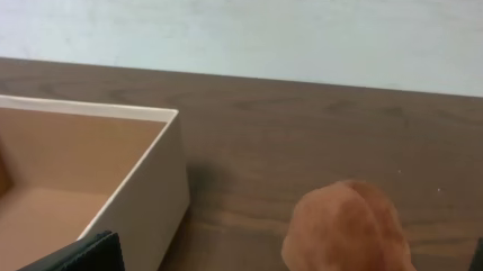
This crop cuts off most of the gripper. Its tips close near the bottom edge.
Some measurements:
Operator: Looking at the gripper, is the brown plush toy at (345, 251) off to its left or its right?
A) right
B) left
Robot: A
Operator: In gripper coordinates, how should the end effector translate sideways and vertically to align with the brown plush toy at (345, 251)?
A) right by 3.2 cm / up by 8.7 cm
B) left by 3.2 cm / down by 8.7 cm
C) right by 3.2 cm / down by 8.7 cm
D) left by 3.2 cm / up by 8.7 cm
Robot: C
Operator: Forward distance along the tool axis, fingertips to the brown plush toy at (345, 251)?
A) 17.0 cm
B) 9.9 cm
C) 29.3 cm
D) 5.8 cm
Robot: B
